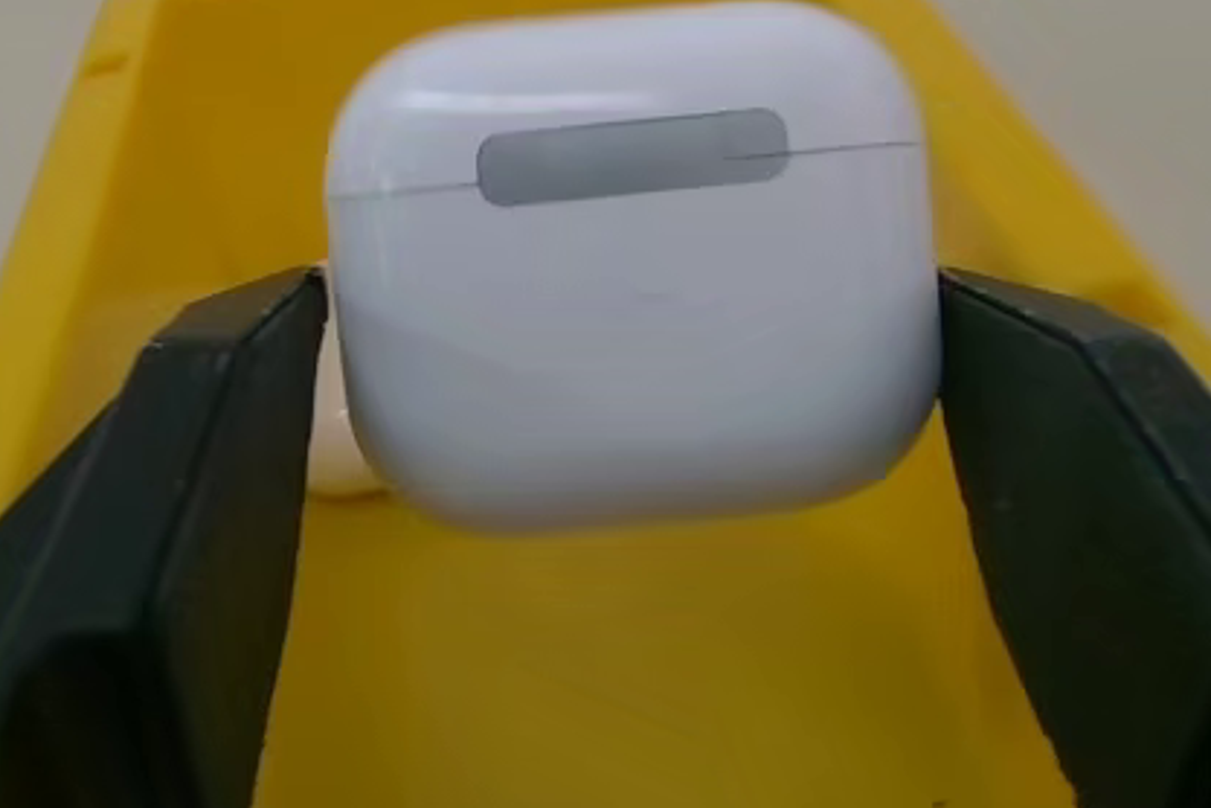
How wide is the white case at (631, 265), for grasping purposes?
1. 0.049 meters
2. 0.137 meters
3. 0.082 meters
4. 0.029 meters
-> 1
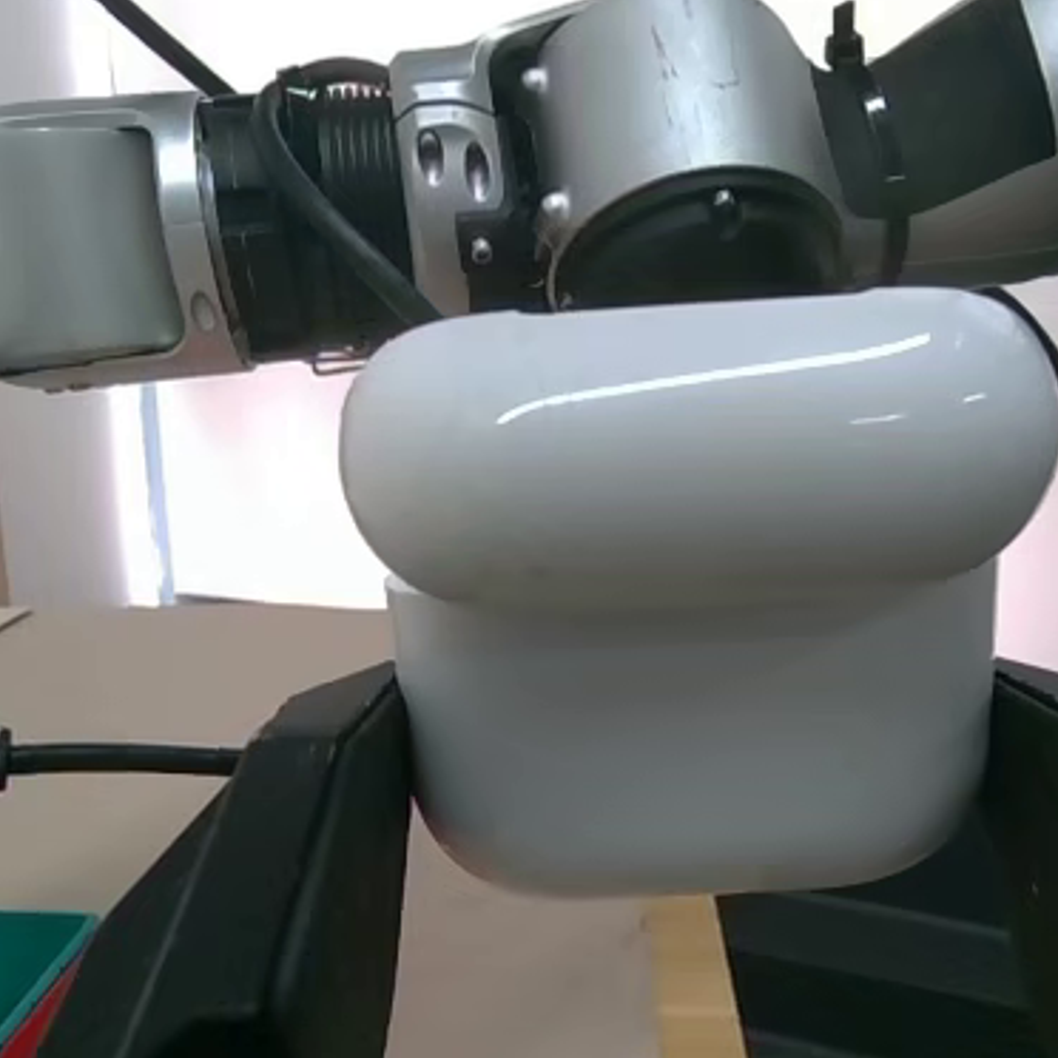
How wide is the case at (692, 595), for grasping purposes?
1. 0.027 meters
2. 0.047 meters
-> 2
